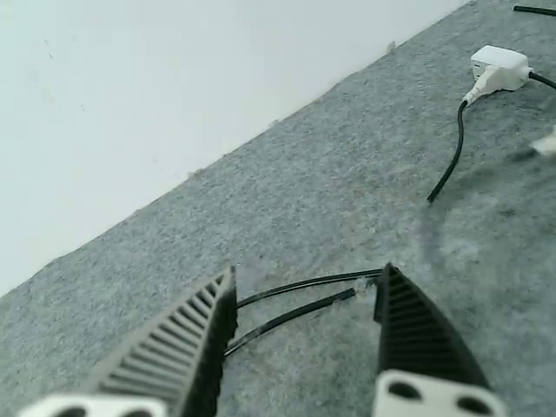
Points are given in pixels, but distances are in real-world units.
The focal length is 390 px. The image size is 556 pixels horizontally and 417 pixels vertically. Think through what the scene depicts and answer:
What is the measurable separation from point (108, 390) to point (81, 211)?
16.02 inches

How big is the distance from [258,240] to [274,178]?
9.0 cm

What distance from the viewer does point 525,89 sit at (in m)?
0.354

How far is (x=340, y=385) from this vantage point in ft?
0.706

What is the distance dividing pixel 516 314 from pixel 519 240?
0.177ft

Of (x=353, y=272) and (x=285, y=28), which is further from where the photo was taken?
(x=285, y=28)

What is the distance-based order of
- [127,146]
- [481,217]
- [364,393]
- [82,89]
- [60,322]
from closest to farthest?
[364,393]
[481,217]
[60,322]
[82,89]
[127,146]

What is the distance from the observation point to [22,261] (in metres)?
0.431

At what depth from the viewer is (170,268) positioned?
13.94 inches

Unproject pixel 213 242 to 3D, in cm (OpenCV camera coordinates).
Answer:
(-5.8, 3.1, 36.0)

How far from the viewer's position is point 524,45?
1.356 feet

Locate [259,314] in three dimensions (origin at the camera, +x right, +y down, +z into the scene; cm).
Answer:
(-1.2, 7.4, 27.5)

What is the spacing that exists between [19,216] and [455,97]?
462 millimetres

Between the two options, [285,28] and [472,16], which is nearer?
[285,28]

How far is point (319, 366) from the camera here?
22.8 centimetres

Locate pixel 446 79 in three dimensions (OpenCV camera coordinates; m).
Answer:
(0.183, -0.139, 0.422)

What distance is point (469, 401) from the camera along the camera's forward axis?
0.072m

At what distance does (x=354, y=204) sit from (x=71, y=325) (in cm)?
26.8

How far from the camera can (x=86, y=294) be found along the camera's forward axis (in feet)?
1.224

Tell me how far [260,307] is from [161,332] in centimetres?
19.2

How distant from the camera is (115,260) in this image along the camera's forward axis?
401mm

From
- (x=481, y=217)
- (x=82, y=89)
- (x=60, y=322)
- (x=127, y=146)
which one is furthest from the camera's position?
(x=127, y=146)

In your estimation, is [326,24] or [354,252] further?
[326,24]
